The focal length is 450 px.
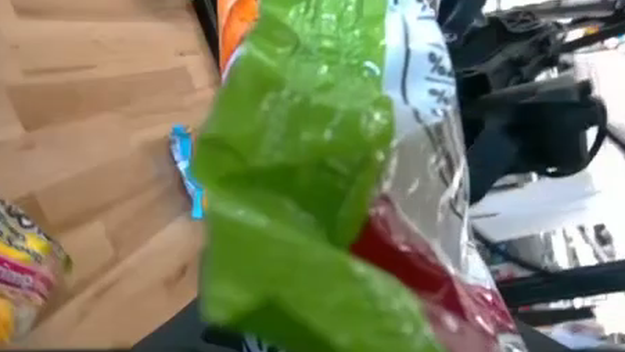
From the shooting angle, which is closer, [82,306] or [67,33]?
[82,306]

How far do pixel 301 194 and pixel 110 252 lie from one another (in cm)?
37.8

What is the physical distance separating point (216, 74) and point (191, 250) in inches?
11.59

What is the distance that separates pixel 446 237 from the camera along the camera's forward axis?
6.3 cm

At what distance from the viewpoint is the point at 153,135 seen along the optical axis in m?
0.49

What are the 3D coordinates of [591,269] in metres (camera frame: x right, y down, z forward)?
(0.399, 0.135, 0.659)

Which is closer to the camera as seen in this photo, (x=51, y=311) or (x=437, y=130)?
(x=437, y=130)

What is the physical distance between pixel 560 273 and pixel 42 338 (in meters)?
0.66

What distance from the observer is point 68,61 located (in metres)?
0.40

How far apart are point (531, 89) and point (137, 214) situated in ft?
1.16

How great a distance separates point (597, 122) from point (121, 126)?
0.40m

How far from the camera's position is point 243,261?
0.05 meters

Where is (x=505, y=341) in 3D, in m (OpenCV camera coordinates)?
(0.026, 0.022, 0.061)

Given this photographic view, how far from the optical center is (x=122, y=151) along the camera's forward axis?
1.421 feet

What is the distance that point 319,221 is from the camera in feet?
0.19

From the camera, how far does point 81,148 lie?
0.38 meters

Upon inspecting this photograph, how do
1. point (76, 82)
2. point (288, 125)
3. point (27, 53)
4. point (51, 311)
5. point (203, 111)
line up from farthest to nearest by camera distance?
point (203, 111) → point (76, 82) → point (27, 53) → point (51, 311) → point (288, 125)

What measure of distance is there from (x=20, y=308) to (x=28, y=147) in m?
0.14

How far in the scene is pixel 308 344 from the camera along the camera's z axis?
0.173ft

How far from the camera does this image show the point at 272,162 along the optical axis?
0.06 meters

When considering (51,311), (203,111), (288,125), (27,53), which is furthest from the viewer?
(203,111)

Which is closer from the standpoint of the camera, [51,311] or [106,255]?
[51,311]

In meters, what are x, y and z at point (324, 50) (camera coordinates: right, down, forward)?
(0.002, -0.017, 0.062)
